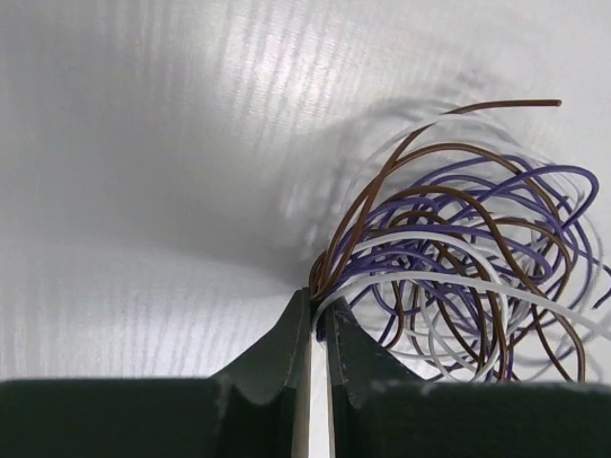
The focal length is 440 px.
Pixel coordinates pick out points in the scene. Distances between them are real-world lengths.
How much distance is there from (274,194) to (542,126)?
0.332 feet

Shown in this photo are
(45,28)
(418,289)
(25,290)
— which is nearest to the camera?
(45,28)

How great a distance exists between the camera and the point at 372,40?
0.12m

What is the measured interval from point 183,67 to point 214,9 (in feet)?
0.05

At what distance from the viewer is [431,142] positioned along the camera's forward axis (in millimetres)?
144

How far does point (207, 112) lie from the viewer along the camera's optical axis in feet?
0.39

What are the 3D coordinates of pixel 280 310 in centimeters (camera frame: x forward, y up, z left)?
(15.7, -2.9, 0.9)

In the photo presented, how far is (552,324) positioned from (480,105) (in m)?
0.13

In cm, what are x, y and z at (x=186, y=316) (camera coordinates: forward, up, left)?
(14.6, -2.9, 3.9)

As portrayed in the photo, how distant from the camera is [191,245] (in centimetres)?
13.5

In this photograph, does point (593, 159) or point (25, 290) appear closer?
point (25, 290)

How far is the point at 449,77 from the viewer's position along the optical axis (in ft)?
0.45

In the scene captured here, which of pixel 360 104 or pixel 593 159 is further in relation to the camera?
pixel 593 159

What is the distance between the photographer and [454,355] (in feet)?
0.58

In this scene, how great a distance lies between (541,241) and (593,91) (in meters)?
0.06

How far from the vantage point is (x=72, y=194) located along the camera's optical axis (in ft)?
0.39

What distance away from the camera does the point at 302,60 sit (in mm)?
122

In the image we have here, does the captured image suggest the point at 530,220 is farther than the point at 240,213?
Yes

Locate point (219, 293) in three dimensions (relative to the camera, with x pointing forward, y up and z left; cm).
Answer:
(14.6, -2.1, 2.8)

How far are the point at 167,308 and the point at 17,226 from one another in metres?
0.05

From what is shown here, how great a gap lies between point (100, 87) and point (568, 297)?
21.4 centimetres

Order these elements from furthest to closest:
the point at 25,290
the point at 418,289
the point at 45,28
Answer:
the point at 418,289
the point at 25,290
the point at 45,28

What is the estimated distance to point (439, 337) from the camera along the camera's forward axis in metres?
0.17
